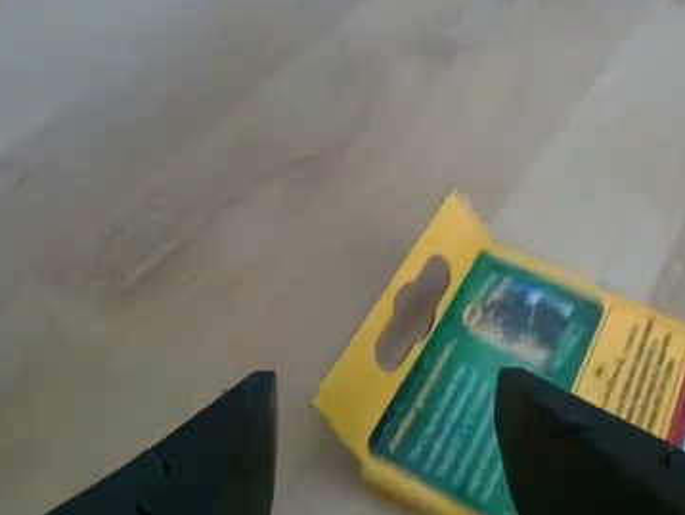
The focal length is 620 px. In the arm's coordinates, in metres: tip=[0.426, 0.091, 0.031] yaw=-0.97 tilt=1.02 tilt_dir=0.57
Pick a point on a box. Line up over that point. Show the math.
Box: pixel (483, 309)
Where the gripper would land: (368, 452)
Offset right in the picture ≈ 0.029 m
Offset up in the picture ≈ 0.036 m
Picture right, in the arm's axes = (cos(yaw), sin(yaw)) = (cos(-0.97), sin(-0.97)) = (0.565, -0.825)
Picture up, in the arm's axes = (-sin(yaw), cos(yaw)) = (0.825, 0.565)
Move = offset right × picture right + offset up × picture up = 0.029 × (0.565, -0.825) + 0.036 × (0.825, 0.565) = (0.046, -0.004) m
Goal = tip + move = (0.426, 0.091) + (0.046, -0.004) = (0.472, 0.087) m
Distance to move = √(0.046² + (-0.004)²) = 0.046 m
Already lined up (within 0.02 m)? 0.046 ≥ 0.02, so no
